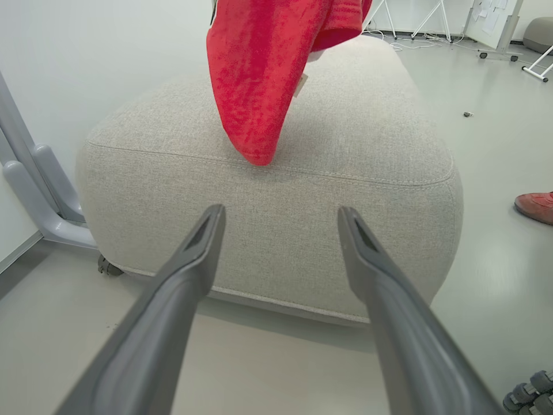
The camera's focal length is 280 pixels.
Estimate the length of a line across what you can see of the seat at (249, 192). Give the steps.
Real span ~ 52.1 cm
Edges: (84, 211), (458, 169)
Span in pixels = sqrt((458 - 84)**2 + (211 - 169)**2) = 376 px
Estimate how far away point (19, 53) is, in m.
0.507
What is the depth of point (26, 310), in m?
0.526
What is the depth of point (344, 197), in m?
0.319
